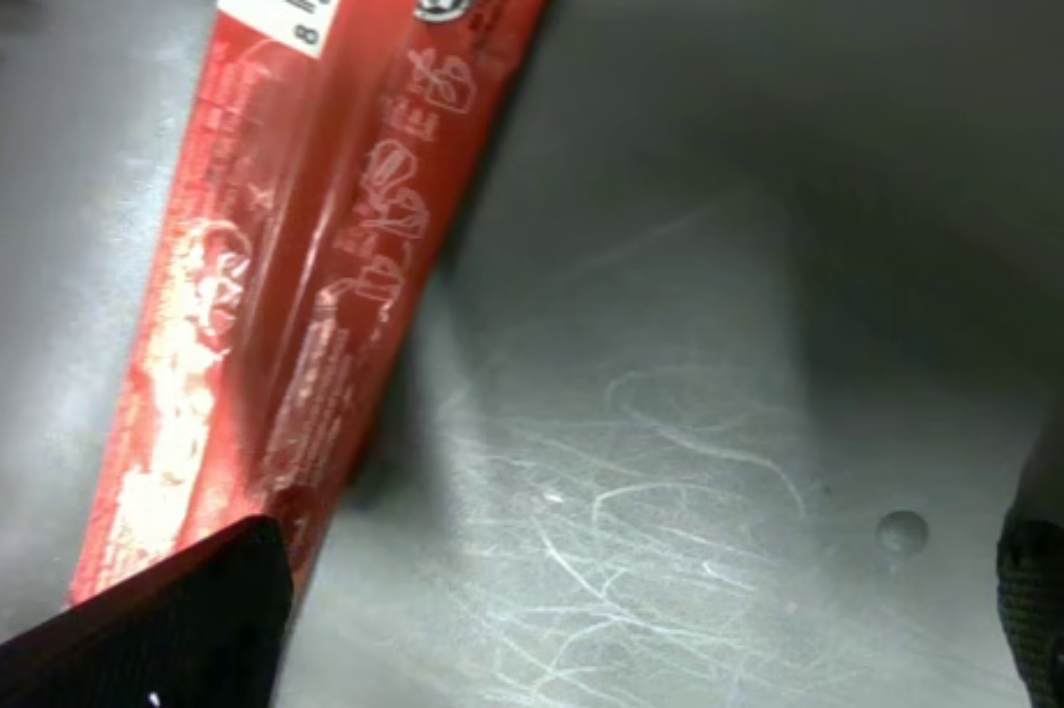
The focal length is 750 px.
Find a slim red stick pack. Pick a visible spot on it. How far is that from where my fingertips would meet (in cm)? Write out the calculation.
Where the fingertips would meet: at (632, 560), depth ~ 9.5 cm
Slim red stick pack: at (364, 54), depth ~ 8.1 cm
Ahead = object depth - fingertip depth = 8.1 - 9.5 = -1.4 cm
Right of the fingertips ~ -2.9 cm
Down from the fingertips ~ -6.0 cm
Straight-line distance = sqrt(ahead**2 + right**2 + down**2) = sqrt((-1.4)**2 + (-2.9)**2 + (-6.0)**2) = 6.8 cm
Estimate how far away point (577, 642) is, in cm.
10.9
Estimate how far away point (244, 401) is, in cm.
9.3
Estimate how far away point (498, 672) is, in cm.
11.3
